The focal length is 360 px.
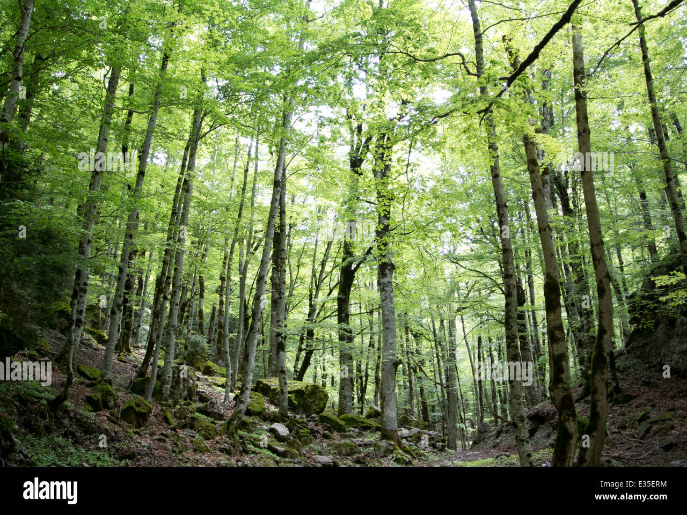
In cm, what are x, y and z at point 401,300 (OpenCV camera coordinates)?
(214, 158, 1318)

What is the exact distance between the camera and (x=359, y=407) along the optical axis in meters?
32.4

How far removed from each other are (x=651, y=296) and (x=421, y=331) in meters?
10.0

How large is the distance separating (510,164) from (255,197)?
37.9 ft

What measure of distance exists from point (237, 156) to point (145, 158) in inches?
351

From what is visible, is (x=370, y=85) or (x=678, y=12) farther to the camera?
(x=678, y=12)

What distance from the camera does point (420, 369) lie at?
66.8 feet

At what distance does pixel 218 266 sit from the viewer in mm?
17561

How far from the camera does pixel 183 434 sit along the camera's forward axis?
817cm

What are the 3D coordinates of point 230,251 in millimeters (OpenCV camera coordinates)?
(-4657, -253, 14702)

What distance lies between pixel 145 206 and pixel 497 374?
2381 centimetres

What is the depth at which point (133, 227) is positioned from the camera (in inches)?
393

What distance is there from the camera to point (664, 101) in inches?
366

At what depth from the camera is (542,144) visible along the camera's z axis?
746 cm

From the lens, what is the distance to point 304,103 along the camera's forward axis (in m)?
8.71

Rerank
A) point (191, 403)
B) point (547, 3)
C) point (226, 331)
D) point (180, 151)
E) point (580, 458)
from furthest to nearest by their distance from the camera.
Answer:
point (180, 151) > point (226, 331) > point (191, 403) > point (547, 3) > point (580, 458)

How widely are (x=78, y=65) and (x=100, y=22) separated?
5.65ft

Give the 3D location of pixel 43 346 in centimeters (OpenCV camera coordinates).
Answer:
(-778, 230, 926)

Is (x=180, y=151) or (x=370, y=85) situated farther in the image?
(x=180, y=151)

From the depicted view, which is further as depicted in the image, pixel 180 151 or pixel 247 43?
pixel 180 151

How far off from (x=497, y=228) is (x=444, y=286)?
555cm

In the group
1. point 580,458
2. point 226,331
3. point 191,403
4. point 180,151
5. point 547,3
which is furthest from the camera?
point 180,151

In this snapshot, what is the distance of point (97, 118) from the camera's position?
953 centimetres
